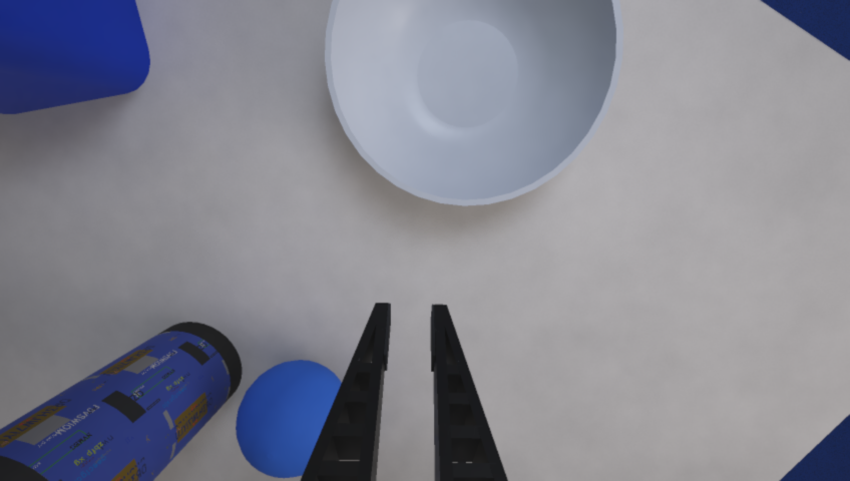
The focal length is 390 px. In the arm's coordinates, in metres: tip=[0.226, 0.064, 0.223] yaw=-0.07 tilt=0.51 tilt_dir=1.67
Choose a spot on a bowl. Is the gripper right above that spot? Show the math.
Bowl: at (472, 89)
Where the gripper would land: (433, 233)
Error right in the picture ~ 0.020 m
Error up in the picture ~ 0.086 m
Picture right, in the arm's axes = (cos(yaw), sin(yaw)) = (cos(-0.07), sin(-0.07)) = (0.998, -0.070)
Picture up, in the arm's axes = (-sin(yaw), cos(yaw)) = (0.070, 0.998)
Move = error right * picture right + error up * picture up = 0.020 * (0.998, -0.070) + 0.086 * (0.070, 0.998) = (0.026, 0.084) m
Target = tip + move = (0.226, 0.064) + (0.026, 0.084) = (0.252, 0.148) m
Length of the move = sqrt(0.026**2 + 0.084**2) = 0.088 m
Lined up (within 0.02 m)? 0.088 >= 0.02, so no
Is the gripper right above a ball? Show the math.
Ball: at (285, 416)
Where the gripper would land: (433, 233)
Error right in the picture ~ -0.074 m
Error up in the picture ~ -0.094 m
Picture right, in the arm's axes = (cos(yaw), sin(yaw)) = (cos(-0.07), sin(-0.07)) = (0.998, -0.070)
Picture up, in the arm's axes = (-sin(yaw), cos(yaw)) = (0.070, 0.998)
Move = error right * picture right + error up * picture up = -0.074 * (0.998, -0.070) + (-0.094) * (0.070, 0.998) = (-0.080, -0.089) m
Target = tip + move = (0.226, 0.064) + (-0.080, -0.089) = (0.146, -0.025) m
Length of the move = sqrt((-0.080)**2 + (-0.089)**2) = 0.120 m
Lined up (within 0.02 m)? 0.120 >= 0.02, so no
